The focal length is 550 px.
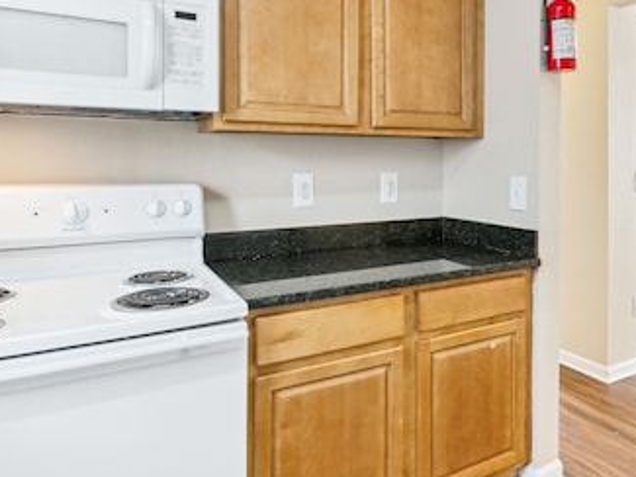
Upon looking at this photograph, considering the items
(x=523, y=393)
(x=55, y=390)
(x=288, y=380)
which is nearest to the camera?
(x=55, y=390)

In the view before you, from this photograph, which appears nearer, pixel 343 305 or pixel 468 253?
pixel 343 305

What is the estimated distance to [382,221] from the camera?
2513 mm

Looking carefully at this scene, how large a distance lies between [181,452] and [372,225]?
1250mm

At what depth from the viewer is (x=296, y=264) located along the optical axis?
7.01 ft

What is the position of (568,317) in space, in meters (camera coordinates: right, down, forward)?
(1.62, 0.52, 3.39)

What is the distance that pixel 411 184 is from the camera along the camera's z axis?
256 cm

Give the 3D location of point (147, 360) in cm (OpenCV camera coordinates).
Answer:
(-38, 28, 147)

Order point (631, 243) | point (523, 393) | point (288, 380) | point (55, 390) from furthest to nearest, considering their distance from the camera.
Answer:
point (631, 243) > point (523, 393) > point (288, 380) > point (55, 390)

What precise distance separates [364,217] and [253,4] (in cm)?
103

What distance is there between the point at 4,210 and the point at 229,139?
2.43ft

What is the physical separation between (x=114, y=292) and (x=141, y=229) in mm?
342

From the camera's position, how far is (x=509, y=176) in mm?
2201

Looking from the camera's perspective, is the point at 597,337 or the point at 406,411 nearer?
the point at 406,411

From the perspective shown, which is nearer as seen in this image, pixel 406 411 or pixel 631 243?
pixel 406 411

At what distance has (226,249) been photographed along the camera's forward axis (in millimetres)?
2223

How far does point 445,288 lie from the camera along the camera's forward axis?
1.96 metres

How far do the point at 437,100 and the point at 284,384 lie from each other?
125cm

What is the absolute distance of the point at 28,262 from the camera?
73.3 inches

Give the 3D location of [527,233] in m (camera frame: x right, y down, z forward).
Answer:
(0.86, -0.02, 2.13)

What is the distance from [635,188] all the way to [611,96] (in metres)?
0.60

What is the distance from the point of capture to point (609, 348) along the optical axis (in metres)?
3.09

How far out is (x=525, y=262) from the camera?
81.4 inches
